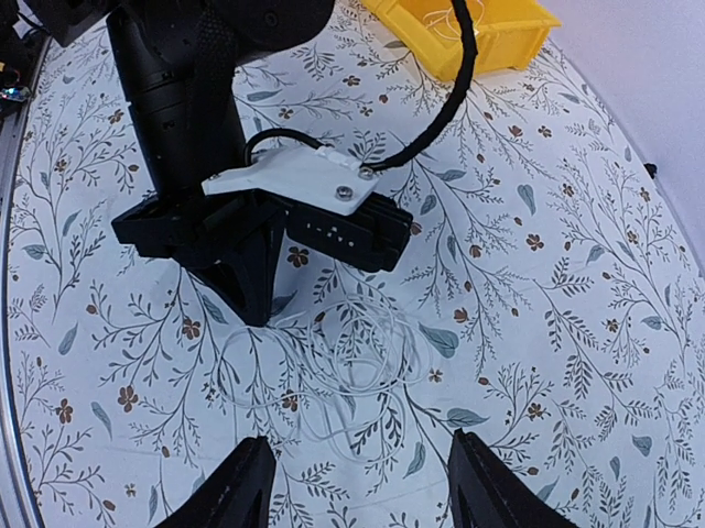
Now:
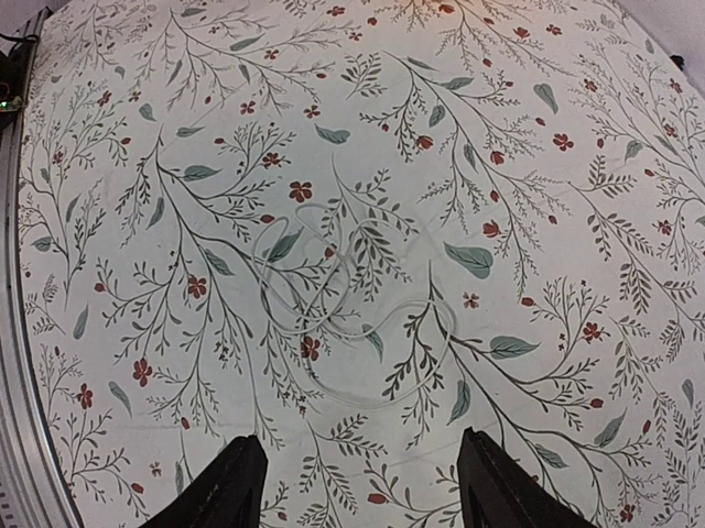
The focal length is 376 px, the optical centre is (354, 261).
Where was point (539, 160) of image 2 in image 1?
[511, 257]
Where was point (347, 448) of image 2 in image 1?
[314, 490]
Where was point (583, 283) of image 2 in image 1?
[533, 369]
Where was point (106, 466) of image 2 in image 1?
[78, 481]
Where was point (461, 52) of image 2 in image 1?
[458, 144]
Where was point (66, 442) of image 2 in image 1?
[38, 452]
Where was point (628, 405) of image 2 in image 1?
[560, 474]
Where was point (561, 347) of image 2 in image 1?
[507, 421]
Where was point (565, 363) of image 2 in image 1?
[509, 435]
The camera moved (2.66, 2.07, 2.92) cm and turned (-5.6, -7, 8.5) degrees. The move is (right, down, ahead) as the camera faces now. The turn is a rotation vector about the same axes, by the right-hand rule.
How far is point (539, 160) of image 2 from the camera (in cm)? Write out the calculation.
Match in image 1: (511, 257)
Lens distortion: too large to triangulate
Depth: about 24.4 cm
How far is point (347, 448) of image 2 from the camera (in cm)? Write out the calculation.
Match in image 1: (314, 490)
Lens distortion: too large to triangulate
Depth: about 20.4 cm
